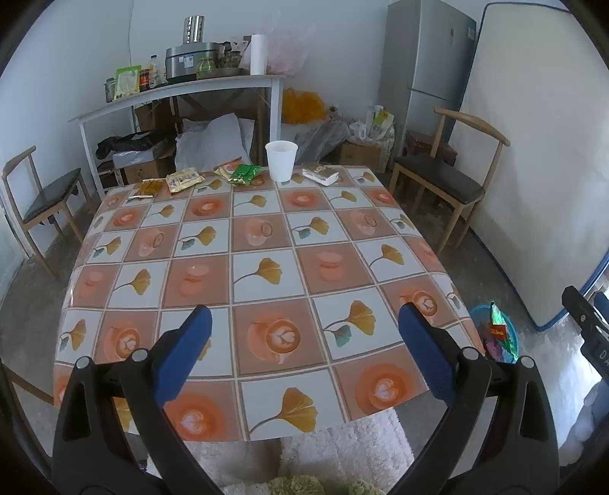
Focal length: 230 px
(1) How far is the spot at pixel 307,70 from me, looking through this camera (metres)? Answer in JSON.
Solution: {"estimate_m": 1.70}
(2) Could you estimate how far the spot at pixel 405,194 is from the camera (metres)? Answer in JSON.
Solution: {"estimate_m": 1.47}
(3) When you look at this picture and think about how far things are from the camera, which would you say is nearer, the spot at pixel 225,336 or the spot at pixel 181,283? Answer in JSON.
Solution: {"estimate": "spot at pixel 225,336"}
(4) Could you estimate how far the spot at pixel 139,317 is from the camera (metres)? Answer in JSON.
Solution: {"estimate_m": 0.24}
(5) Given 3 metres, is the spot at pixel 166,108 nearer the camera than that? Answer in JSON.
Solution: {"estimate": true}
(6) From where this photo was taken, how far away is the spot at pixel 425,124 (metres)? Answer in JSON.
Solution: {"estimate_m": 1.51}
